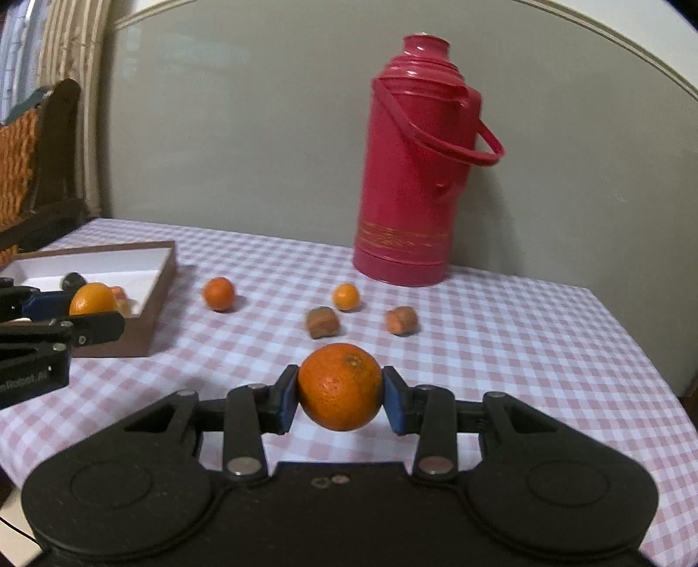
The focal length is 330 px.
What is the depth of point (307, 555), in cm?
3.6
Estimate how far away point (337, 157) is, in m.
0.55
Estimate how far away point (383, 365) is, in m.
0.30
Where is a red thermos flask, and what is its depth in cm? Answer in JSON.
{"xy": [432, 168], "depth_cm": 38.4}
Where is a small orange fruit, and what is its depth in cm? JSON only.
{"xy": [340, 378], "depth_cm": 12.1}
